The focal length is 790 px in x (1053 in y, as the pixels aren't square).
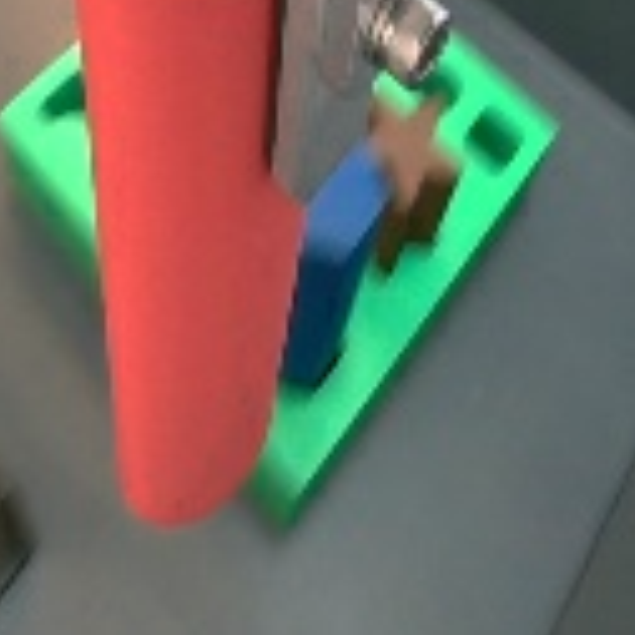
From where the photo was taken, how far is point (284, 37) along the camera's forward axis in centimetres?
11.8

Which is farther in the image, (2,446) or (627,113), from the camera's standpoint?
(627,113)

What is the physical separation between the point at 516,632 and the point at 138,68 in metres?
0.360

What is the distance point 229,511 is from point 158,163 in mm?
301

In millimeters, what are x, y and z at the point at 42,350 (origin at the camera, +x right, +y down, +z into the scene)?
(-154, 14, 428)

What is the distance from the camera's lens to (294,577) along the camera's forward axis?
0.411 metres

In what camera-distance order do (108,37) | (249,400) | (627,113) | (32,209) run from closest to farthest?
1. (108,37)
2. (249,400)
3. (32,209)
4. (627,113)

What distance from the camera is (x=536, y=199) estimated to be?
519 millimetres

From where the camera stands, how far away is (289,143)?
128 mm

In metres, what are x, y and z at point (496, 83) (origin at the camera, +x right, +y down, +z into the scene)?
(0.105, -0.106, 0.482)

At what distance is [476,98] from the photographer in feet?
1.561

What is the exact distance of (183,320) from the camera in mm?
158

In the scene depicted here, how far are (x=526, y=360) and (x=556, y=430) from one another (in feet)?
0.110

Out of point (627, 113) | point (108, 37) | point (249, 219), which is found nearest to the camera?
point (108, 37)

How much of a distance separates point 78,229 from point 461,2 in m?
0.311

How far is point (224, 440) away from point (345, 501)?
0.795 feet

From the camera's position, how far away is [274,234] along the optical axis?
0.155 metres

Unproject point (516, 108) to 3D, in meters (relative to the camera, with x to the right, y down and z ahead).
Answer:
(0.115, -0.093, 0.478)

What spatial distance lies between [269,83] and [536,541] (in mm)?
355

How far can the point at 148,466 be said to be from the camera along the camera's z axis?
198mm

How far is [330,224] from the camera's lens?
308 mm

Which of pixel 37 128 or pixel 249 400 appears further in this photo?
pixel 37 128
